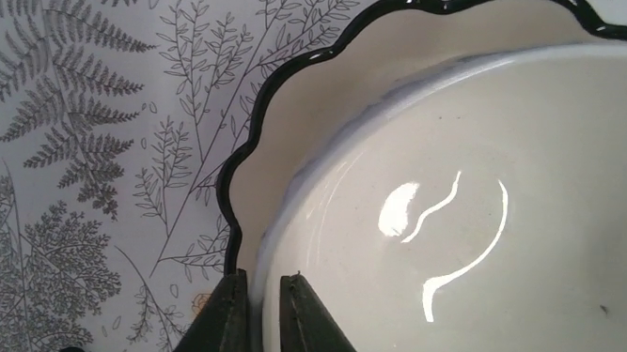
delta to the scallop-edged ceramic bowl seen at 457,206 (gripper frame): 61 millimetres to the right / 1 millimetre up / 37 millimetres forward
